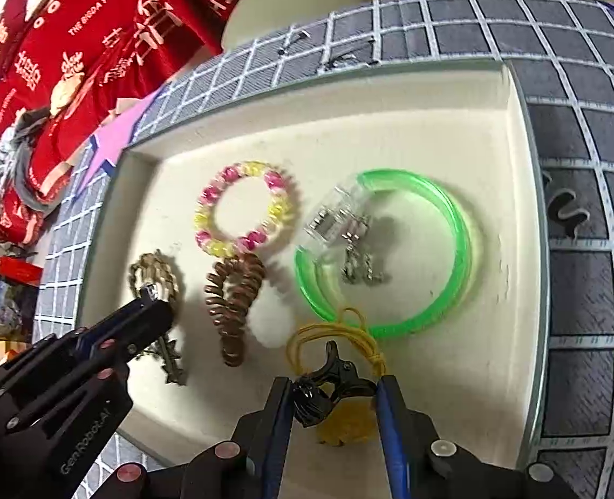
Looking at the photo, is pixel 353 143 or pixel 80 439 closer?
pixel 80 439

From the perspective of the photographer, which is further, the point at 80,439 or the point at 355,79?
the point at 355,79

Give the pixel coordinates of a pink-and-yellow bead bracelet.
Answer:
(244, 206)

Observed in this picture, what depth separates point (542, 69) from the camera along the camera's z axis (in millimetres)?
143

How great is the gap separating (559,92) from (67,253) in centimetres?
49.1

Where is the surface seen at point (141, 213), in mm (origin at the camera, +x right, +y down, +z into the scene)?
(-141, -35, 259)

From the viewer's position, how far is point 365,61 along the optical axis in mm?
198

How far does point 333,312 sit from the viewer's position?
14.3cm

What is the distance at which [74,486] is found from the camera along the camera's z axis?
0.074 m

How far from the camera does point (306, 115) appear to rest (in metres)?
0.193

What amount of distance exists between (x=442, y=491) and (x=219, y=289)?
5.72 inches

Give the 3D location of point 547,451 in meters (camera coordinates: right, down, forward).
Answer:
(0.099, 0.079, 0.090)

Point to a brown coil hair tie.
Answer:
(233, 302)

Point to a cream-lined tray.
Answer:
[520, 216]

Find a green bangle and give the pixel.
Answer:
(450, 270)

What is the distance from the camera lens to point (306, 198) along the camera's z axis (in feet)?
0.589

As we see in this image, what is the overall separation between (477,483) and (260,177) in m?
0.188

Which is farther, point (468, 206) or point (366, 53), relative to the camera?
point (366, 53)

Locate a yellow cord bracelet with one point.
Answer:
[341,340]

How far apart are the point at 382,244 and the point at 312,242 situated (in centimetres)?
3.2

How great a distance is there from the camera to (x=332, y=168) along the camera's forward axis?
0.179m

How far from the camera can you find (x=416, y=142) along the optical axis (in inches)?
6.36
